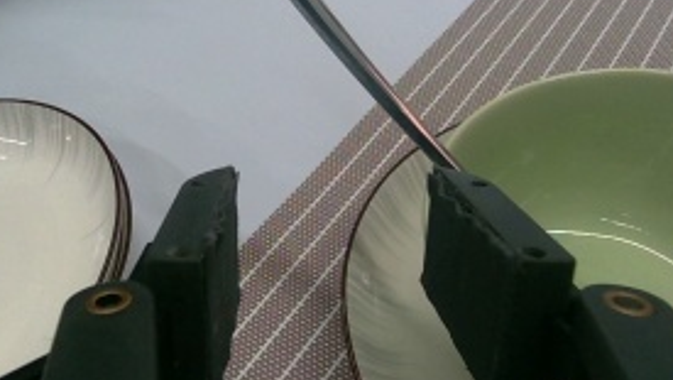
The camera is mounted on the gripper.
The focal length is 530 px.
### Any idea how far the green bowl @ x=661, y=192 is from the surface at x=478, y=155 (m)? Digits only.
0.070

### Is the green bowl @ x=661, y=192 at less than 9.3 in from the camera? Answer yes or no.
Yes.

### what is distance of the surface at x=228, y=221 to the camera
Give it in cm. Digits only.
8.9

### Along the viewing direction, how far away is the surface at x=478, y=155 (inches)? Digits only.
6.6

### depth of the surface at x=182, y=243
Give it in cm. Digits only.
7.6

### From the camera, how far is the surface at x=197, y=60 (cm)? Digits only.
31.9

